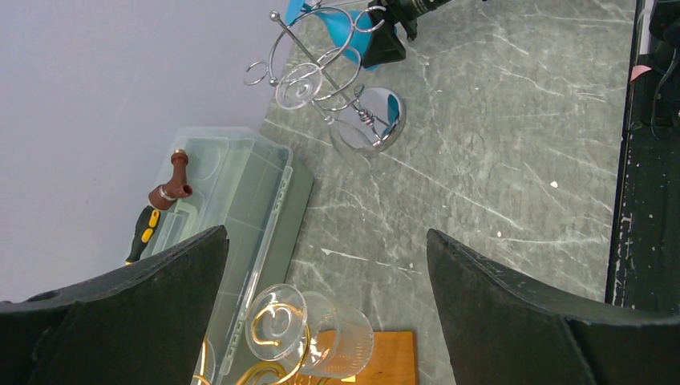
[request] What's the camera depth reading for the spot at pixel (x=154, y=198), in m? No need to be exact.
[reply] Approx. 0.55 m
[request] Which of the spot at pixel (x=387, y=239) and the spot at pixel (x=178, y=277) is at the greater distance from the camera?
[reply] The spot at pixel (x=387, y=239)
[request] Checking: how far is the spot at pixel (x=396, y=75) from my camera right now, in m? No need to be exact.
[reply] Approx. 0.71 m
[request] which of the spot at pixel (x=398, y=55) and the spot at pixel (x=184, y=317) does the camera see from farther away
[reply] The spot at pixel (x=398, y=55)
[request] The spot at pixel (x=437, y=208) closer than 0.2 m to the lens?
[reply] No
